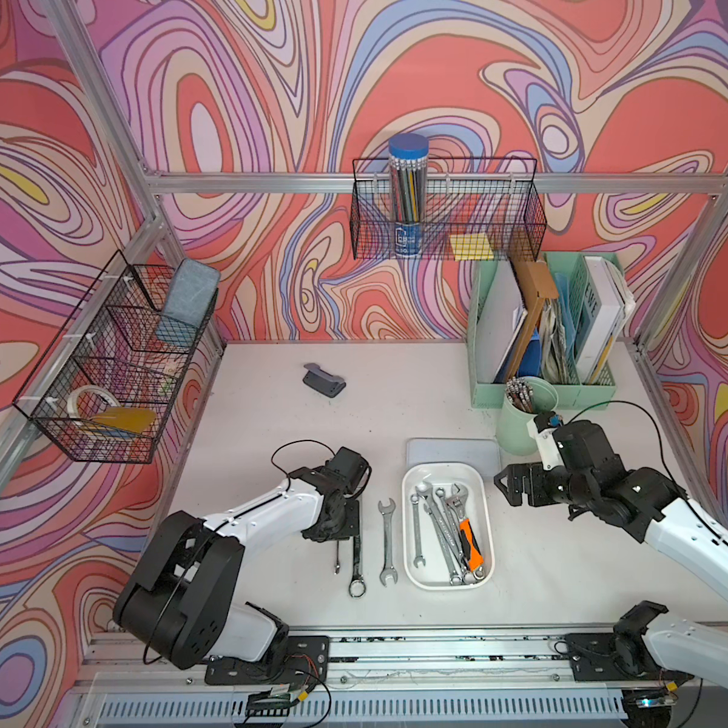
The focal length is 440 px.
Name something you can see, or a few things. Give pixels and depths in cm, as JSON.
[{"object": "large silver 19 wrench", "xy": [425, 491], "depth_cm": 93.5}, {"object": "orange handled adjustable wrench", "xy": [475, 568], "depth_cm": 82.0}, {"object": "green file organizer", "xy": [563, 319], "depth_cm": 95.3}, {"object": "thin silver wrench", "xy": [414, 497], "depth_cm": 93.0}, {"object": "tape roll", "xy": [71, 403], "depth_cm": 66.9}, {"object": "grey sponge block", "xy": [194, 286], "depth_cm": 82.3}]
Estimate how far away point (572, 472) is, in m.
0.623
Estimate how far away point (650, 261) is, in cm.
107.9
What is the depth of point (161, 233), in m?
0.954
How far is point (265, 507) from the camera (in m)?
0.545
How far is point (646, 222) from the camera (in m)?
0.998
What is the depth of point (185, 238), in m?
1.008
